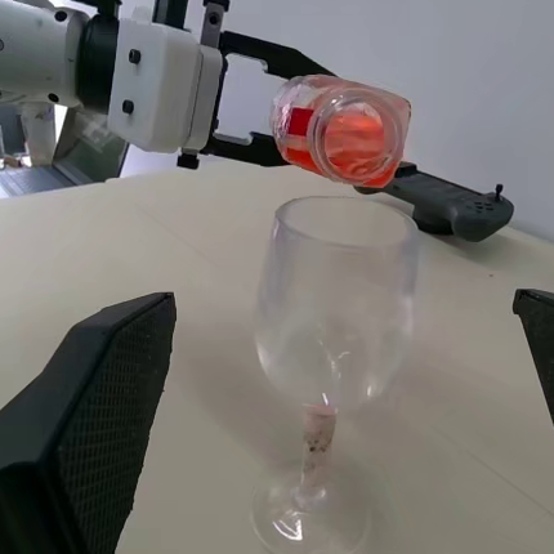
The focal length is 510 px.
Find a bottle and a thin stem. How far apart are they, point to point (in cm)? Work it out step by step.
Bottle: at (340, 128), depth ≈ 22.9 cm
Thin stem: at (320, 418), depth ≈ 25.0 cm
Difference across the image ≈ 13.8 cm
Depth difference = 25.0 - 22.9 = 2.1 cm
Distance = √(difference across the image² + depth difference²) = √(13.8² + 2.1²) = 14.0 cm
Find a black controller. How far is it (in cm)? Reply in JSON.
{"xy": [448, 208], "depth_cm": 58.8}
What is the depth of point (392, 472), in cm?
31.1
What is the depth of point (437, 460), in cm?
32.3
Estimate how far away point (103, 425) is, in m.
0.068
